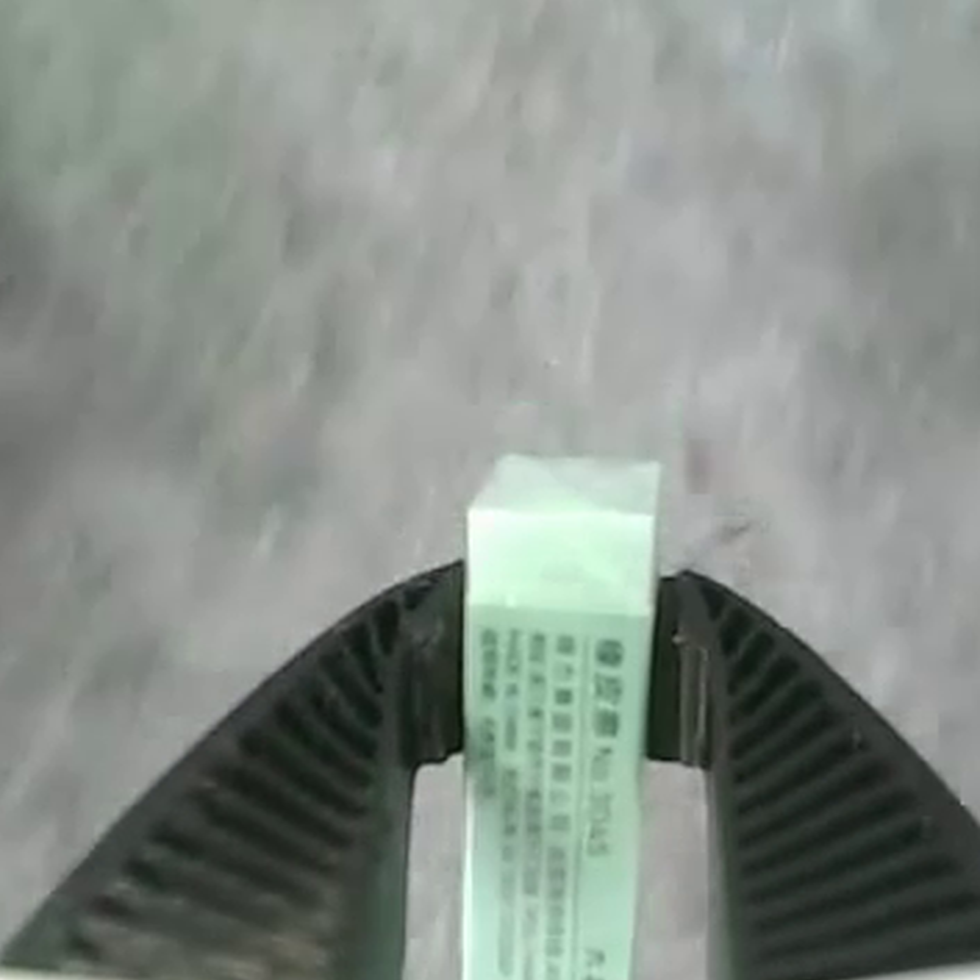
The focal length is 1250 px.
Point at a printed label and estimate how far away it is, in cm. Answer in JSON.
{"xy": [551, 853], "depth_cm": 12.8}
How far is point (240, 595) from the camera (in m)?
0.204
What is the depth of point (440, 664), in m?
0.121
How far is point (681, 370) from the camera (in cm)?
19.7
